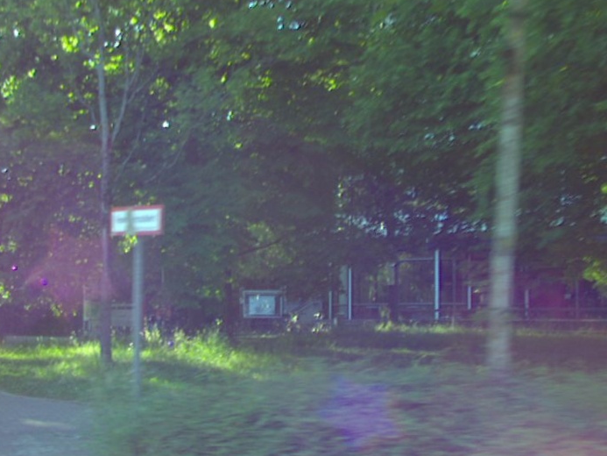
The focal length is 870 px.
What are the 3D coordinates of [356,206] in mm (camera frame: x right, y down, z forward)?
(1454, -604, 27117)

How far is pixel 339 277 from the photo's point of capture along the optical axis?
21.4m

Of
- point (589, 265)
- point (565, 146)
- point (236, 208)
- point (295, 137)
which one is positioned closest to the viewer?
point (565, 146)

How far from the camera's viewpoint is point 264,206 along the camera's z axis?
21305mm

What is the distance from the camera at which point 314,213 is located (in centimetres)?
2049

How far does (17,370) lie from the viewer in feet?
58.0

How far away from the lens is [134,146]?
19.8 m

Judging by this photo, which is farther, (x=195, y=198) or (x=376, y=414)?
(x=195, y=198)

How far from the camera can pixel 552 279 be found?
15641 mm

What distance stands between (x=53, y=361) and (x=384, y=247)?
10722 millimetres

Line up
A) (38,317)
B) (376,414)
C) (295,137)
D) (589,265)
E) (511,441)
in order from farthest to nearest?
1. (38,317)
2. (589,265)
3. (295,137)
4. (376,414)
5. (511,441)

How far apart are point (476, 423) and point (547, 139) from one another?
711cm

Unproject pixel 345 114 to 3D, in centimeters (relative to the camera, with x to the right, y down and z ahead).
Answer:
(84, -242, 2041)

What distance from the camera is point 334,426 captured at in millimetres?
5309

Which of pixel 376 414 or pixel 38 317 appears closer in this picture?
pixel 376 414

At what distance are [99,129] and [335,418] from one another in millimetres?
15860

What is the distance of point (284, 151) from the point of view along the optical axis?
20.5 metres

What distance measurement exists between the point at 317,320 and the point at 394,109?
67.1ft

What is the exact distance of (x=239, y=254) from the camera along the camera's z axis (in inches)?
772

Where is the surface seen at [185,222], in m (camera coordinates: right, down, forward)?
(-2.37, -0.13, 17.67)

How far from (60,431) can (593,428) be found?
256 inches

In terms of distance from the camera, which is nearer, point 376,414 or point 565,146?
point 376,414

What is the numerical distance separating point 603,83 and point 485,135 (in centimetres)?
305
